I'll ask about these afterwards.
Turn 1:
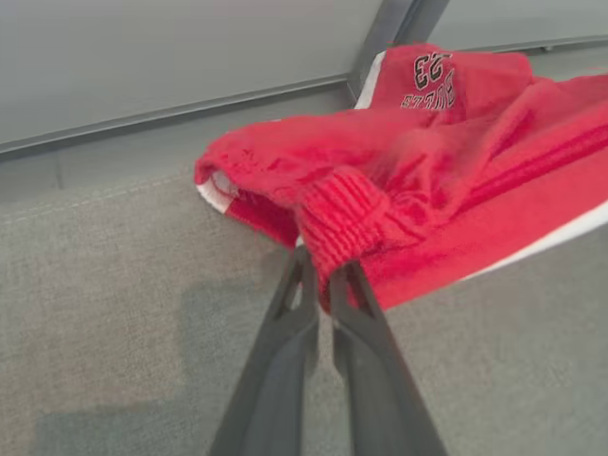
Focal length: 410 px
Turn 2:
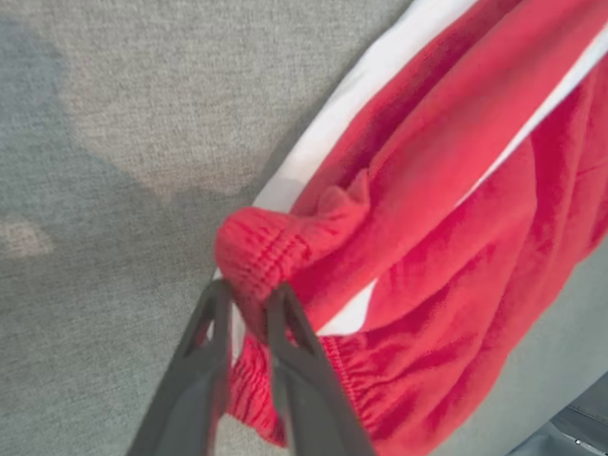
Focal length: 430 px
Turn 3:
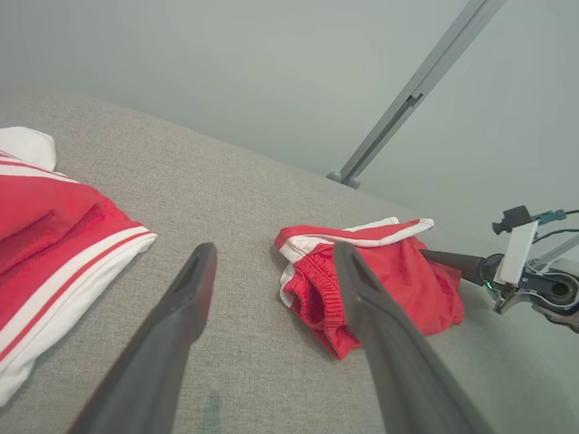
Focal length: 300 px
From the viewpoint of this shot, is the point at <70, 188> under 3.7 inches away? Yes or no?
no

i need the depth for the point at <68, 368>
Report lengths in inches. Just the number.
6.6

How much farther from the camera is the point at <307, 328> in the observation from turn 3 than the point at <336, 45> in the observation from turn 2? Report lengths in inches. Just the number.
3.5

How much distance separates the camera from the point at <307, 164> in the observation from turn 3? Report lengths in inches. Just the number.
31.2

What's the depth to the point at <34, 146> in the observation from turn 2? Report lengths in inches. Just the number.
4.6

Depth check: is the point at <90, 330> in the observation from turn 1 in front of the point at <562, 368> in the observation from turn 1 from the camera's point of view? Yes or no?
yes

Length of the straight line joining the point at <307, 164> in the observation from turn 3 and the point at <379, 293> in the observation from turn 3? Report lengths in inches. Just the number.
28.8

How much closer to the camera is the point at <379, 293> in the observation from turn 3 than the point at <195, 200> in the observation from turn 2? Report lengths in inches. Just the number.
2.7

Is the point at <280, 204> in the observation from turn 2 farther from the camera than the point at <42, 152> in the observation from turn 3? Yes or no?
no

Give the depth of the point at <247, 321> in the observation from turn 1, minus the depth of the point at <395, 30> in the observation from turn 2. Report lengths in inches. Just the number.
1.2

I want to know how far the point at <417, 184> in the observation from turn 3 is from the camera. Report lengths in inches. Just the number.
35.1

